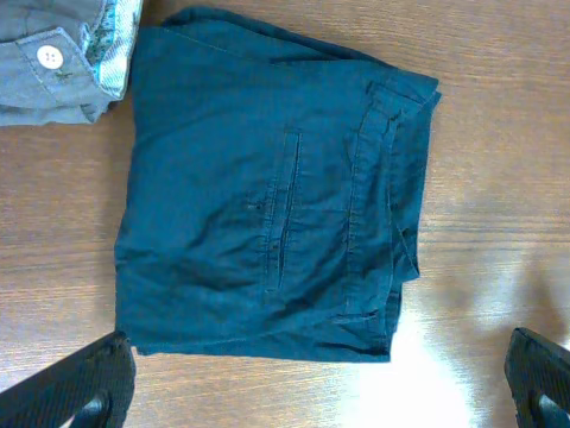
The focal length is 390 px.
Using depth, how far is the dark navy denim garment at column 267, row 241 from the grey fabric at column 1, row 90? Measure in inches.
8.6 inches.
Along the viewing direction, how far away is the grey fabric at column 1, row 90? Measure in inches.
10.6 inches.
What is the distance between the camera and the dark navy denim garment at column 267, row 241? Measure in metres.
0.323 metres.
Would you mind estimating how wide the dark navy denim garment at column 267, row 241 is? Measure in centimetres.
25.0 centimetres.
